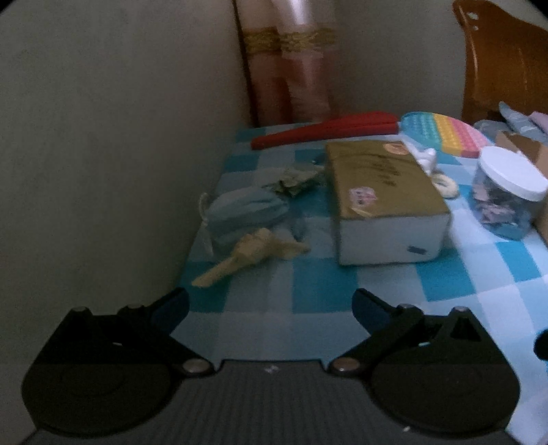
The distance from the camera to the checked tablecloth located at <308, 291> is 20.1 cm.
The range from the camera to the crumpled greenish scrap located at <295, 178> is 29.1 cm.
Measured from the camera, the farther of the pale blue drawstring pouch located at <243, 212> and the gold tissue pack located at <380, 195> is the pale blue drawstring pouch.
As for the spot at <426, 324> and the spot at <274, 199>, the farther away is the spot at <274, 199>.
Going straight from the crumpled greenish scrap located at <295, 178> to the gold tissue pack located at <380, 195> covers 12.7 cm.
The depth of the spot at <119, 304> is 14.9 cm.
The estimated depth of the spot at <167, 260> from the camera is 21.9 cm.
